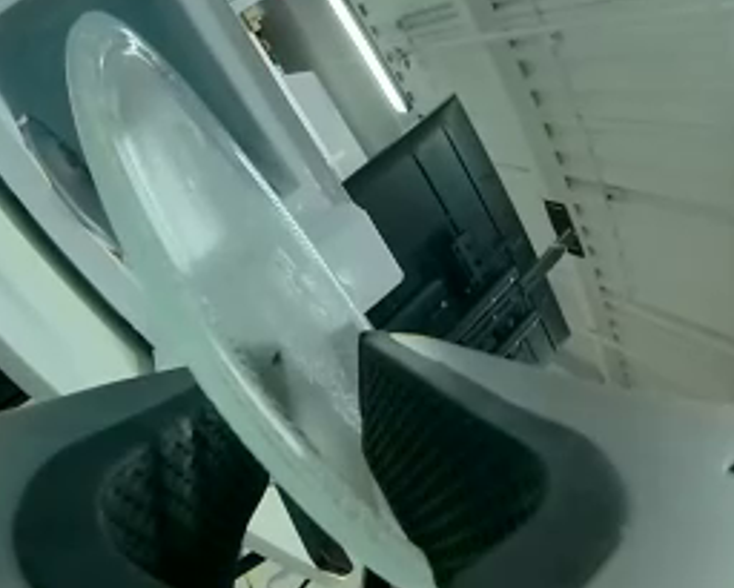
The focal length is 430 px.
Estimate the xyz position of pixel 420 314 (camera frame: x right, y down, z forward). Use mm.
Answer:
(181, 71, 1539)

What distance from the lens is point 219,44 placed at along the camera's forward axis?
306 millimetres

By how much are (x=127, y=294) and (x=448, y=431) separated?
36.8 centimetres

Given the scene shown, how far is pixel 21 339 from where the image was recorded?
0.794 ft

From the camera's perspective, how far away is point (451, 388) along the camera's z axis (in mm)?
86

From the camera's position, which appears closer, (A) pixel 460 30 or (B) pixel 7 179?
(B) pixel 7 179

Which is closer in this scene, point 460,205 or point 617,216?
point 460,205

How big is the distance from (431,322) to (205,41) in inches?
53.45

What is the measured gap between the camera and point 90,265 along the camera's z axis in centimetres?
34.4

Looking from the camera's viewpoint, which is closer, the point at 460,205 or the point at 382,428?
the point at 382,428

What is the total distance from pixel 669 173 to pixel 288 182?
2.981 meters

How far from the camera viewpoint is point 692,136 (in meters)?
2.145

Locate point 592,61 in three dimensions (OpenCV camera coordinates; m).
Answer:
(1.438, -1.318, 2.268)

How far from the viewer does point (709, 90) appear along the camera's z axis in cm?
183.5

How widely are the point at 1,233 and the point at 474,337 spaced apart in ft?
4.741

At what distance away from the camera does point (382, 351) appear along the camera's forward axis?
0.337ft

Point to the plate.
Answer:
[193,202]

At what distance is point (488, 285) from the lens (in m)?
1.565
